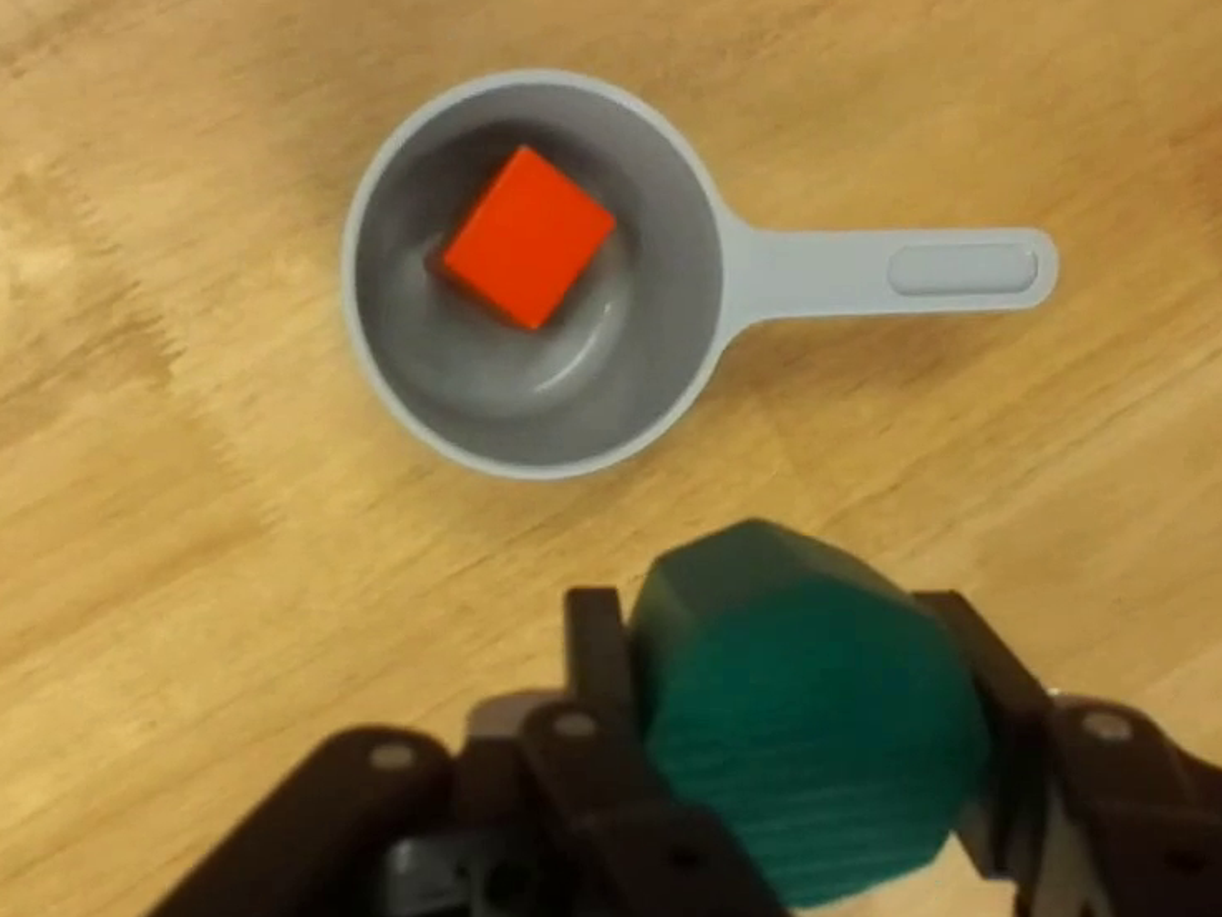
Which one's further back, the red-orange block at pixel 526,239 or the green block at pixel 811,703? Probably the red-orange block.
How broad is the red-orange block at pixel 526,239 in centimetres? 2.9 centimetres, roughly.
